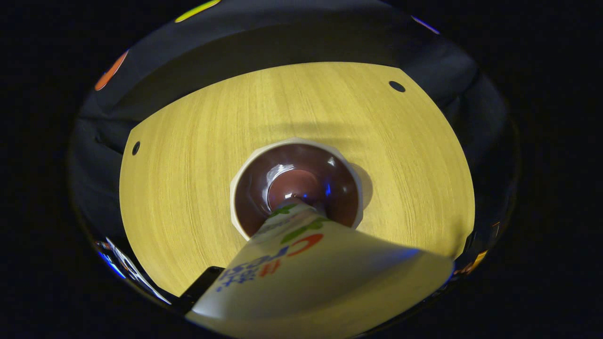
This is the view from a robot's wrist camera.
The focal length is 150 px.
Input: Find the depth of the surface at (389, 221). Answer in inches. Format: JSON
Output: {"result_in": 9.0}
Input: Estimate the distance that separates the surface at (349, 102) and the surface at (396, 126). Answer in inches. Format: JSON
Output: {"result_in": 5.0}
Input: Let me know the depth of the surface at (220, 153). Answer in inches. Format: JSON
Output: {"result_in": 10.8}
